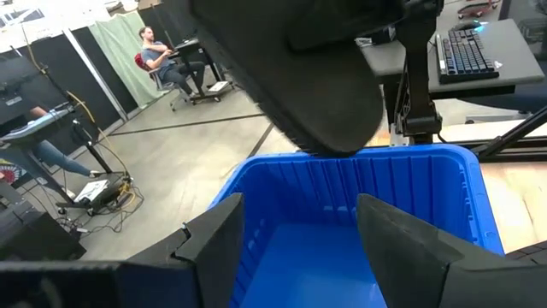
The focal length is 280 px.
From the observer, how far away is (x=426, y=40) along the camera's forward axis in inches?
20.31

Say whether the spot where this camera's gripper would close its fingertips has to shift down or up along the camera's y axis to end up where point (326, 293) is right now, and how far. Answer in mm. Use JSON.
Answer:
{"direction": "down", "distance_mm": 242}

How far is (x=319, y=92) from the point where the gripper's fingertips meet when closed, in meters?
0.09

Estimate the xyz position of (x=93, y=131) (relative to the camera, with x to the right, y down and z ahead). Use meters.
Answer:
(-1.885, -0.261, 2.837)

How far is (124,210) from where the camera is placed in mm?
2700

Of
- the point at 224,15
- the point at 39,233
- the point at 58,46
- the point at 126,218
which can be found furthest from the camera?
the point at 58,46

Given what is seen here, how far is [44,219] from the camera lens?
211.7 centimetres

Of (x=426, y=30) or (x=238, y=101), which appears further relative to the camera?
(x=238, y=101)

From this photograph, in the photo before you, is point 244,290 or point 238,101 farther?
point 238,101

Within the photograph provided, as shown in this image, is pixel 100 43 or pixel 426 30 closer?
pixel 426 30

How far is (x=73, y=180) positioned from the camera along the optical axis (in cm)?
355.9

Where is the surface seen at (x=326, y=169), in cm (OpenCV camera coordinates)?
(10.5, 2.7, 57.3)

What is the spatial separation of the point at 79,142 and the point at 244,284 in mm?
2927

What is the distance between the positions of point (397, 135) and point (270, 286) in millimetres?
558

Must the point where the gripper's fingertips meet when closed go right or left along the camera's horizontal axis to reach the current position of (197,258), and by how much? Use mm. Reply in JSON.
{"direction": "left", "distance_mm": 27}

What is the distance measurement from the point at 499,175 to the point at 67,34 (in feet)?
18.29

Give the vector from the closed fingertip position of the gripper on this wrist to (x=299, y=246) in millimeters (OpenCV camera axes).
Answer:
(44, 187, 523)

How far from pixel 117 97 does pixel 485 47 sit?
5.47m

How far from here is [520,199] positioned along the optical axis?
1.797 feet

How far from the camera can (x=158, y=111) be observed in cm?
511.8

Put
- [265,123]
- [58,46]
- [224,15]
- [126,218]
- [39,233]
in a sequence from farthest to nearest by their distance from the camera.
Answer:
1. [58,46]
2. [265,123]
3. [126,218]
4. [39,233]
5. [224,15]

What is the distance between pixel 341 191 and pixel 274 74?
46.7 centimetres

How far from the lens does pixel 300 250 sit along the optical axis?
24.52 inches

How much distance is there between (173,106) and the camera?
16.435 ft

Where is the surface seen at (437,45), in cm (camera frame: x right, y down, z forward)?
(62.1, -42.6, 105.6)

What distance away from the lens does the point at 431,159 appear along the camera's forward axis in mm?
483

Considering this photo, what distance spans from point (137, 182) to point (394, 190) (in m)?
3.14
